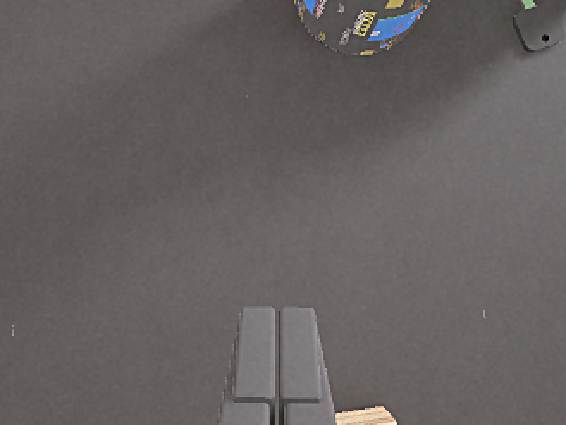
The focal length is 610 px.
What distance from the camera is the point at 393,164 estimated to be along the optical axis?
305mm

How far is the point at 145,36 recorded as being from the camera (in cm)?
30.4

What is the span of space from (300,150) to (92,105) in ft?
0.349

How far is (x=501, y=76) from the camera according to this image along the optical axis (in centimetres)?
31.2

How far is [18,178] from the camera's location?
295 millimetres

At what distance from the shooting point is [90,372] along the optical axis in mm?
290

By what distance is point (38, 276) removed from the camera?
0.292 m

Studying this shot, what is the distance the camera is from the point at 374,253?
0.990 feet

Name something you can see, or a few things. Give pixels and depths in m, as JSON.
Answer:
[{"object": "key", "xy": [532, 16], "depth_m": 0.311}]

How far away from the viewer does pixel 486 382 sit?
300 millimetres

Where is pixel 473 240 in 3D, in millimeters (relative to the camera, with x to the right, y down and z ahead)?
(95, 13, 305)

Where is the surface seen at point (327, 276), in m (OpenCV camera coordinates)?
(0.022, 0.031, 0.300)
